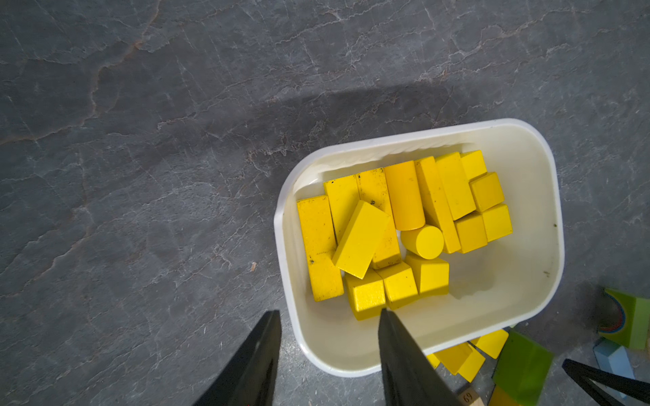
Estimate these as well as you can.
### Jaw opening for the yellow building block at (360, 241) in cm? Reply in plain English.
Just about 3.2 centimeters.

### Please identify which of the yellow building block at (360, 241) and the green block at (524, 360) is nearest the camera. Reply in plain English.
Looks like the yellow building block.

